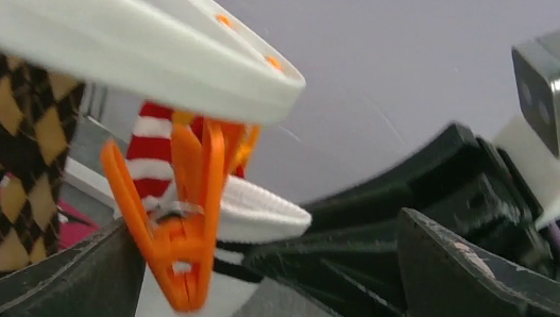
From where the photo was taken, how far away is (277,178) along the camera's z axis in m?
0.748

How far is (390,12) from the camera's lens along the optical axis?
604 millimetres

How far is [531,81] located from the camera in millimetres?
194

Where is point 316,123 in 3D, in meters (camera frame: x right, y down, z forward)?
(0.054, -0.052, 0.694)

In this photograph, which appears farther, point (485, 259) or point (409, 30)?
point (409, 30)

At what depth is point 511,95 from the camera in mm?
573

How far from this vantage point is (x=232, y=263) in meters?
0.229

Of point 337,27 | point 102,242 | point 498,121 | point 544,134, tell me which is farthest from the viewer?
point 337,27

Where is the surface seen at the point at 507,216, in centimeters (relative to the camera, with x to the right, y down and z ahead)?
(9.3, 2.4, 18.7)

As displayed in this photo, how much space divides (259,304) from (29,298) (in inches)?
22.69

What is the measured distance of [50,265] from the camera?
0.322ft

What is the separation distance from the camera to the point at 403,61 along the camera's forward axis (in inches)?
24.25

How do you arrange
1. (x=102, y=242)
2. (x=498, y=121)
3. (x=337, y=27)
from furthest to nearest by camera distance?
(x=337, y=27) → (x=498, y=121) → (x=102, y=242)

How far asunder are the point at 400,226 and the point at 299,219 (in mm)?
90

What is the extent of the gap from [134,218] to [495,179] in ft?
0.519

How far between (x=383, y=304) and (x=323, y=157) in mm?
482

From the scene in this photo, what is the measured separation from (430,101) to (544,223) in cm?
43.3

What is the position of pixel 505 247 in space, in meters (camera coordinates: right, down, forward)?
(0.096, 0.038, 0.195)

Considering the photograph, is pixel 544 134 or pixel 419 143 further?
pixel 419 143

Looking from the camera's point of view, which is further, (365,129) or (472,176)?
(365,129)

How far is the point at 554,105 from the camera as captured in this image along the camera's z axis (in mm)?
179

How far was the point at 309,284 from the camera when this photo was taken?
23.1cm

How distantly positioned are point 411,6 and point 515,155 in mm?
422
